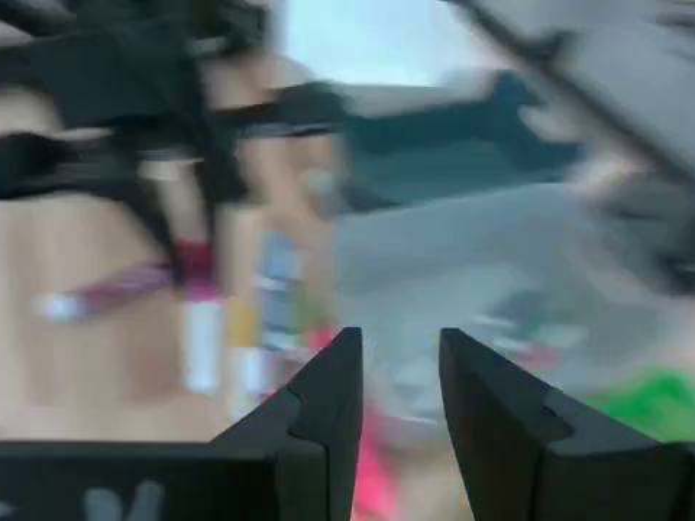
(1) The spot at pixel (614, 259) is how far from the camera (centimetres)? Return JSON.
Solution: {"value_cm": 36.7}
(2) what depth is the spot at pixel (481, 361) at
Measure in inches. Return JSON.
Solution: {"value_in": 3.4}
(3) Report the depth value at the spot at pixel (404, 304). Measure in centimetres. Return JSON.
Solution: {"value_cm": 36.1}
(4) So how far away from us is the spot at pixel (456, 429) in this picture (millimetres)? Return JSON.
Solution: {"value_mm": 90}
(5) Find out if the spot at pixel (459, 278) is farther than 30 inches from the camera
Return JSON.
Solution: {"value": false}
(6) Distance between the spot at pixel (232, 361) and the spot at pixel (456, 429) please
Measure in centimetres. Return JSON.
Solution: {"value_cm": 25.9}
